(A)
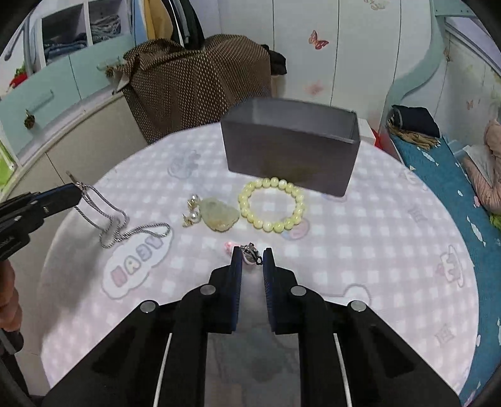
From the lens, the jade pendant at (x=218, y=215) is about 18.6 centimetres away.
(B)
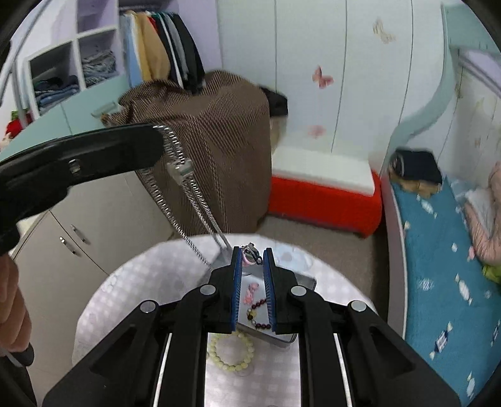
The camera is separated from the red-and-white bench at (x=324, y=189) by 101.2 centimetres.
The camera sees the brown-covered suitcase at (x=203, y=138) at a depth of 56.4 centimetres.
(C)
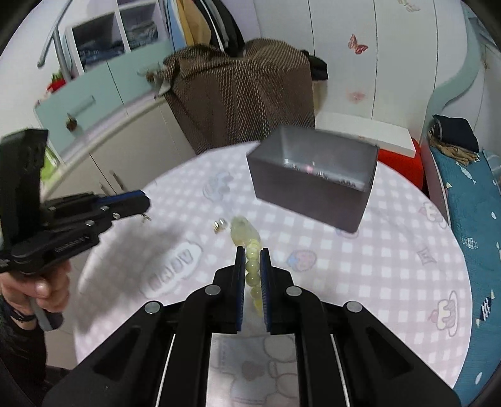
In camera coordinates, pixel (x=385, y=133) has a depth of 88.4 centimetres.
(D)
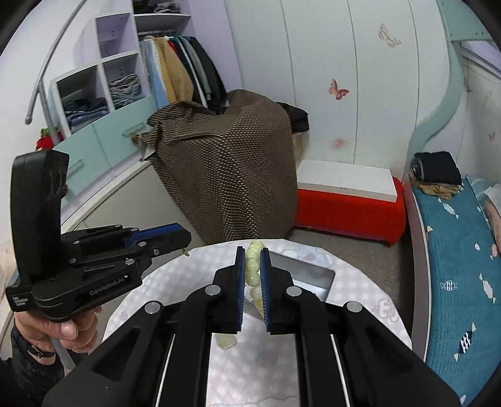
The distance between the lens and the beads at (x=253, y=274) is 11.7 centimetres.
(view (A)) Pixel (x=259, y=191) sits 21.4 centimetres from the camera.
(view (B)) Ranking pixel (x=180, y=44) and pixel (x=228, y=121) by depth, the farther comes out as pixel (x=180, y=44).
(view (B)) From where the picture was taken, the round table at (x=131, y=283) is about 30.4 centimetres away.
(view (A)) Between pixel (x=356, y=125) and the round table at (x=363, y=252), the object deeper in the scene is pixel (x=356, y=125).
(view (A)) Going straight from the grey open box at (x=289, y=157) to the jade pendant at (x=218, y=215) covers 9.1 centimetres.
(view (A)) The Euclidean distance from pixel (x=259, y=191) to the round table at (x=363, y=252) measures 12.4 centimetres.
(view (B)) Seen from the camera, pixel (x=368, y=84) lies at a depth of 80.6 centimetres.
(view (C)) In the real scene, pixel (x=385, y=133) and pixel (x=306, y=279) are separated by 112.4 centimetres, point to point.
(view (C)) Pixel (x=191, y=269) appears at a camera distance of 21.2 centimetres.
